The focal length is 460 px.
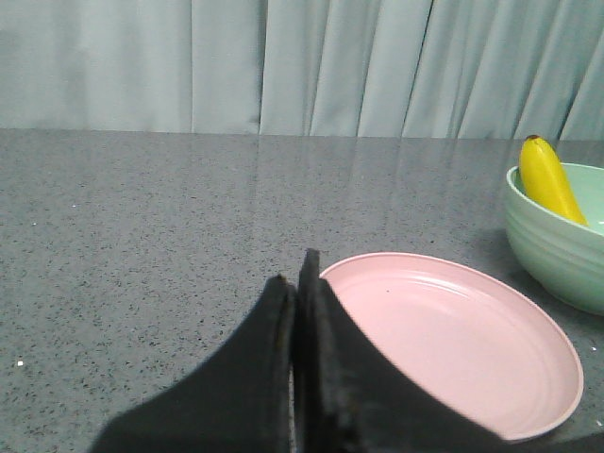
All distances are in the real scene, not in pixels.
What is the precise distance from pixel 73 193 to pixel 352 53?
51.4 centimetres

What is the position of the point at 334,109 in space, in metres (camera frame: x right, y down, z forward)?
(0.058, -0.177, 0.846)

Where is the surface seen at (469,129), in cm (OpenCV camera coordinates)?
(33.9, -15.4, 94.5)

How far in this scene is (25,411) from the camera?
0.897ft

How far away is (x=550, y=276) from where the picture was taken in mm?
407

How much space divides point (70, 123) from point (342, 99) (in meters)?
0.455

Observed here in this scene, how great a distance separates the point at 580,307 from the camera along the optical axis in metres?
0.409

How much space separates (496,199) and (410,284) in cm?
30.7

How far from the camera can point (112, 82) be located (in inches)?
28.52

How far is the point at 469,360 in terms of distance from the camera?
34.4cm

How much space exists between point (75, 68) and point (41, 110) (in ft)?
0.281

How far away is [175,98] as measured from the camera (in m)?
0.758

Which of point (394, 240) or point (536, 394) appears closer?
point (536, 394)

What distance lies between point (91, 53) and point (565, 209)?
2.176ft

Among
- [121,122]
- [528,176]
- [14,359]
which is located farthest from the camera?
[121,122]

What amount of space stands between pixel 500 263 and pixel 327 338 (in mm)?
453

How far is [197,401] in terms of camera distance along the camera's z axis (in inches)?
2.49

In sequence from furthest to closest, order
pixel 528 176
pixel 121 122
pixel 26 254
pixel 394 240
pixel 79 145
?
pixel 121 122 > pixel 79 145 > pixel 394 240 > pixel 528 176 > pixel 26 254

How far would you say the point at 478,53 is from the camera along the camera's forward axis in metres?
0.877

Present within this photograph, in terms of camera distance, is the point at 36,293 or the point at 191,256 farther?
the point at 191,256

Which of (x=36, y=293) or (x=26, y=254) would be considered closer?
(x=36, y=293)

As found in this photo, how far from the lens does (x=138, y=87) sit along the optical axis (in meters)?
0.738

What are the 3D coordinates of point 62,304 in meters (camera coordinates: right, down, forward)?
(-0.186, 0.077, 0.361)
